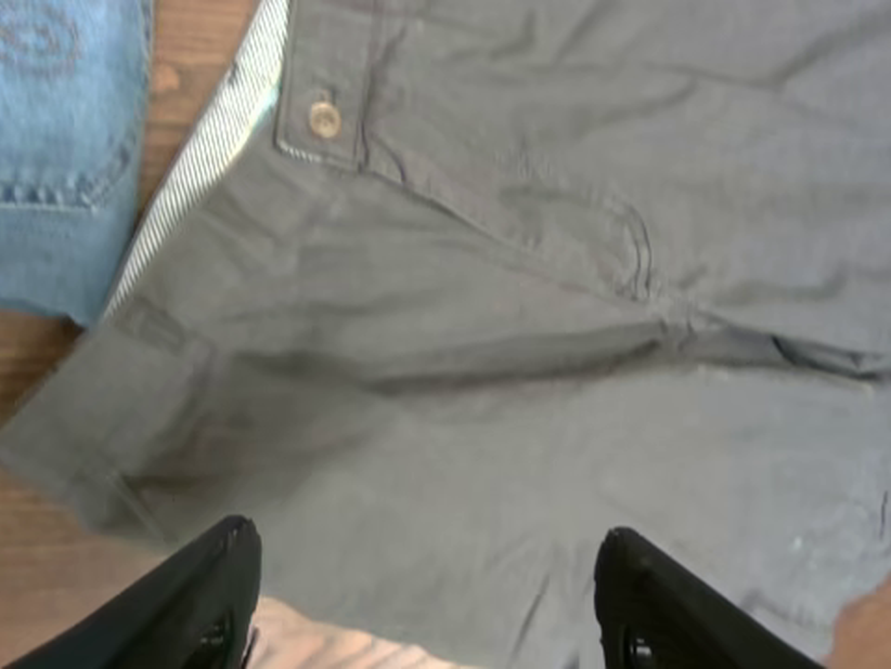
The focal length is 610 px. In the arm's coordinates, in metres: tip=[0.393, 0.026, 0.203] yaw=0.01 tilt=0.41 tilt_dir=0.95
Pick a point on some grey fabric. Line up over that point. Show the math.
Grey fabric: pixel (464, 346)
Spot straight below the gripper: (324, 353)
Gap right in the image ≈ 0.071 m
Gap up in the image ≈ 0.001 m
Image right, in the arm's axes = (cos(yaw), sin(yaw)) = (cos(0.01), sin(0.01)) = (1.000, 0.010)
Image up, in the arm's axes = (-sin(yaw), cos(yaw)) = (-0.010, 1.000)
Move = gap right × image right + gap up × image up = 0.071 × (1.000, 0.010) + 0.001 × (-0.010, 1.000) = (0.071, 0.002) m
New position = tip + move = (0.393, 0.026) + (0.071, 0.002) = (0.464, 0.028) m
Length of the move = √(0.071² + 0.002²) = 0.071 m
Lined up already (within 0.02 m)? 0.071 ≥ 0.02, so no
